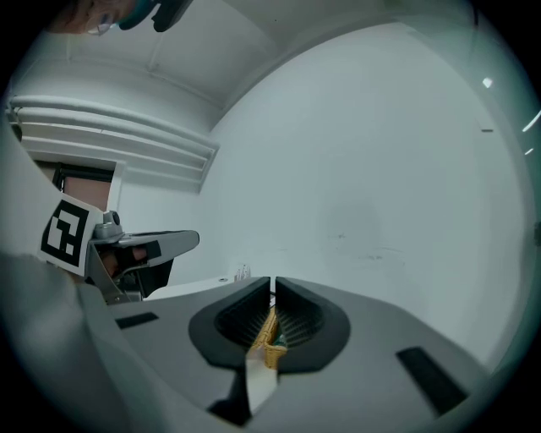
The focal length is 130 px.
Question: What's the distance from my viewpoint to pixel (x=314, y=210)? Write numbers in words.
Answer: fifty-two centimetres

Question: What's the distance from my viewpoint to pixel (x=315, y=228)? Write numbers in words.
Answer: fifty-one centimetres

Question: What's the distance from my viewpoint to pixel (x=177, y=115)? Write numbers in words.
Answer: one hundred thirteen centimetres

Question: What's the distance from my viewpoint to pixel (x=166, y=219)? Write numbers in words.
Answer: one hundred twelve centimetres

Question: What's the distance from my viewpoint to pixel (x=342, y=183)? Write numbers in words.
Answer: forty-five centimetres

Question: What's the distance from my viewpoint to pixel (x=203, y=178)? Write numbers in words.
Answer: one hundred thirty-six centimetres

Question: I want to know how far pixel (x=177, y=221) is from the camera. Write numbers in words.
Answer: one hundred twenty centimetres

